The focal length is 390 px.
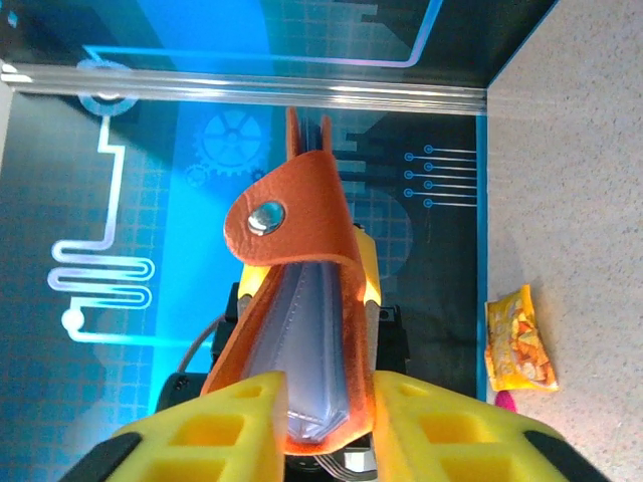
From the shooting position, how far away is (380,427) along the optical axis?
0.266 feet

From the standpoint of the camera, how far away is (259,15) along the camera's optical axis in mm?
607

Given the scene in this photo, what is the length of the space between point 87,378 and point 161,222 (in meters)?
0.316

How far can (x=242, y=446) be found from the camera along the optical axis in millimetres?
61

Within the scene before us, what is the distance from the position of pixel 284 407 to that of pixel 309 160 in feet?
0.220

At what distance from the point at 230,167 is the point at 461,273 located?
1.622 feet

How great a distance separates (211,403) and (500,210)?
65.3 cm

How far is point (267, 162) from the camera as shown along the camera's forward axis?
0.778m

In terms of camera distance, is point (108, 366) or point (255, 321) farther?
point (108, 366)

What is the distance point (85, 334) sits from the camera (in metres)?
0.728

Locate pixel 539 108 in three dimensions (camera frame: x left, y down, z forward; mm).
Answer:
(-298, -188, 538)

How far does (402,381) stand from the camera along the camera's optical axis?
0.272ft

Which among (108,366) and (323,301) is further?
(108,366)

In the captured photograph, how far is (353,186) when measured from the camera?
77.1 centimetres

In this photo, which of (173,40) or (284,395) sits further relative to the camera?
(173,40)

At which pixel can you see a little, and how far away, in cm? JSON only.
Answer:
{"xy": [302, 312], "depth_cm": 10.4}

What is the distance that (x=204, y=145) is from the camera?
0.781m

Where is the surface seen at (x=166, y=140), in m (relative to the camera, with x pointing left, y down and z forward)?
(0.312, -0.209, 0.781)
